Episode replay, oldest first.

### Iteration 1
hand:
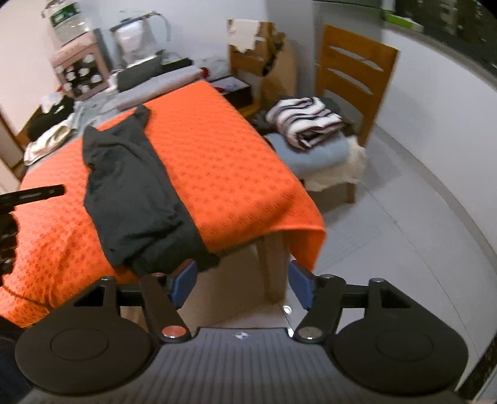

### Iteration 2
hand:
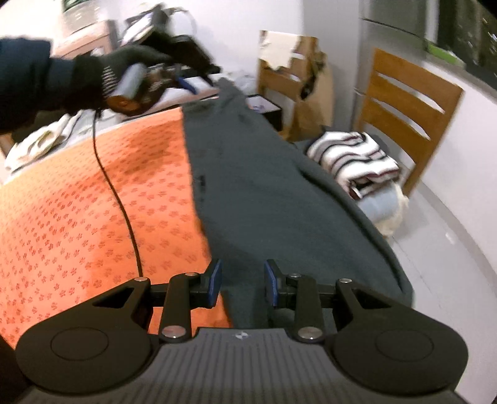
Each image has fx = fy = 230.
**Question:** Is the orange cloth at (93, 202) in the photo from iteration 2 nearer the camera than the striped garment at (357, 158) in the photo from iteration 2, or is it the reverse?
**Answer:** the orange cloth

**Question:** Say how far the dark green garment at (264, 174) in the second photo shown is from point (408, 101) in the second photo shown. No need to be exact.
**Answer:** 710 mm

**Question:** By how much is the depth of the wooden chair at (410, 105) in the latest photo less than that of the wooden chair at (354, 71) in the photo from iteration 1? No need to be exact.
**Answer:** 159 mm

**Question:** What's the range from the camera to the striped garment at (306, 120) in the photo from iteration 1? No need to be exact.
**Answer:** 702 mm

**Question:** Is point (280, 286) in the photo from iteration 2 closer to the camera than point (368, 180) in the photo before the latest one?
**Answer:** yes

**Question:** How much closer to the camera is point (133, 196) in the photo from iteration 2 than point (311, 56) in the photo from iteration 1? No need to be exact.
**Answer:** 734 mm

